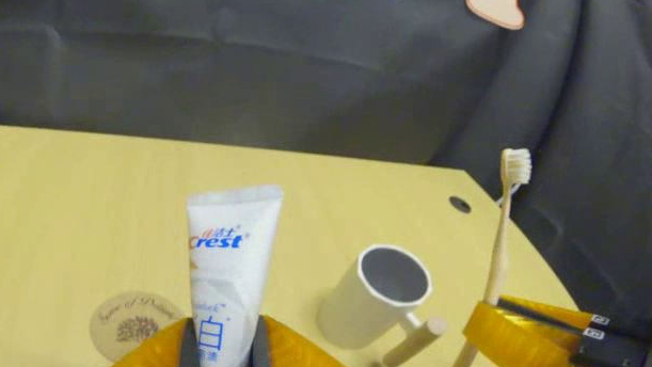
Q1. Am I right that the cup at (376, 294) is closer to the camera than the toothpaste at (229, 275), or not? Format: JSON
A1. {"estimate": false}

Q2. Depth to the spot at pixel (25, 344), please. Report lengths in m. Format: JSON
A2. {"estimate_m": 0.20}

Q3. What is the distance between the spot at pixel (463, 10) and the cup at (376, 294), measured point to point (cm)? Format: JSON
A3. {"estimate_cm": 88}

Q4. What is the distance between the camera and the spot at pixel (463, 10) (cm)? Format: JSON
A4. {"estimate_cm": 78}

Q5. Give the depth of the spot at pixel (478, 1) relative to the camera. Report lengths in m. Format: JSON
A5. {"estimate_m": 0.76}

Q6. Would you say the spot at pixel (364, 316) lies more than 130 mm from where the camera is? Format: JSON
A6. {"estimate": true}

